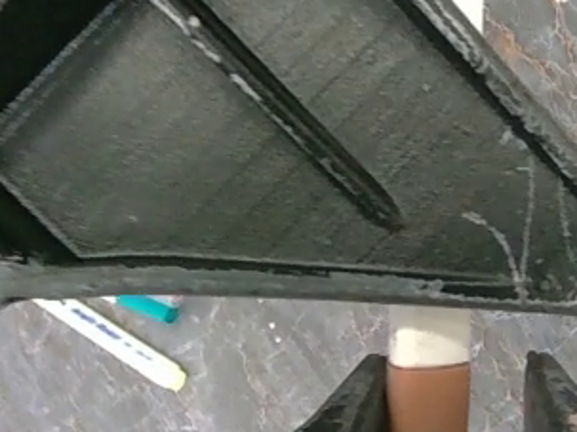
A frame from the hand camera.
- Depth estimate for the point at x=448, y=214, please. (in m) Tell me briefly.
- The point at x=448, y=214 lies at roughly 0.108 m from the camera.
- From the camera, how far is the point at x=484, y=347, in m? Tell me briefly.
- The point at x=484, y=347 has a depth from the camera of 0.342 m.
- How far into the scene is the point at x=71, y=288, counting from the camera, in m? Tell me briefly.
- Seen from the camera, the point at x=71, y=288 lies at a depth of 0.109 m.
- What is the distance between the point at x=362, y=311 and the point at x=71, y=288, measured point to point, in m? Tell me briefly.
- The straight-line distance between the point at x=362, y=311 and the point at x=71, y=288 is 0.271 m.
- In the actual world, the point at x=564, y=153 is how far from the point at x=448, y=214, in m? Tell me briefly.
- The estimated distance from the point at x=448, y=214 to the point at x=564, y=153 is 0.017 m.
